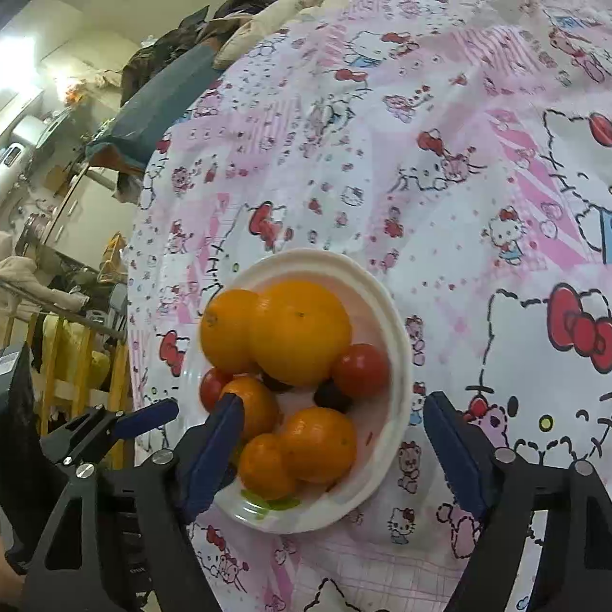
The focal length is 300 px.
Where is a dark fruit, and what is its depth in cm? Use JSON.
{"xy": [327, 395], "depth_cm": 17.2}
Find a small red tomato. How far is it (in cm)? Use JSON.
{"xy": [359, 372], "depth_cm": 15.4}
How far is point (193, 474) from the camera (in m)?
0.067
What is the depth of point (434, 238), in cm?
17.5
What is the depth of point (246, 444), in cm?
17.7
